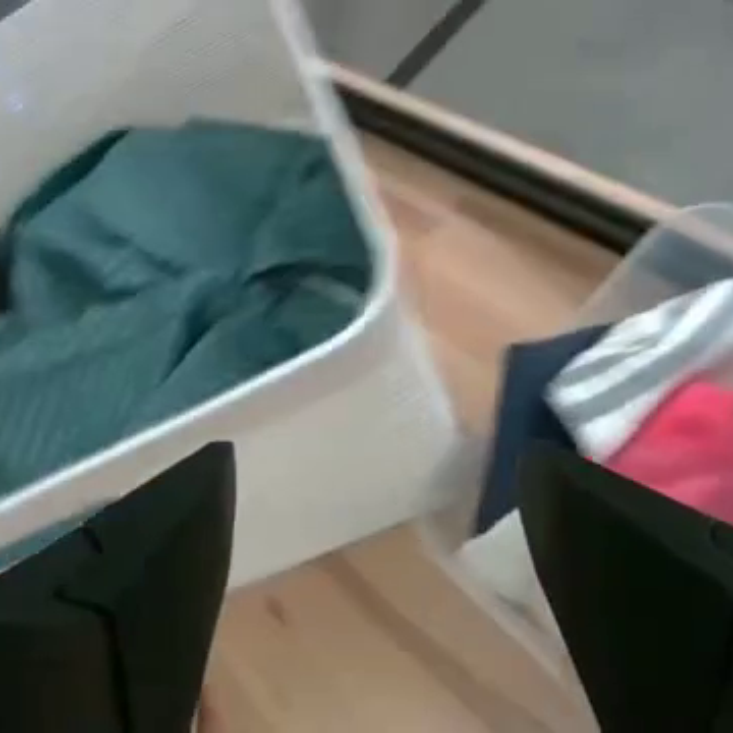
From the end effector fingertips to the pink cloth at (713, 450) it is 0.182m.
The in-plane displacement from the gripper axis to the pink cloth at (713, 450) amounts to 0.128m right and 0.056m down.
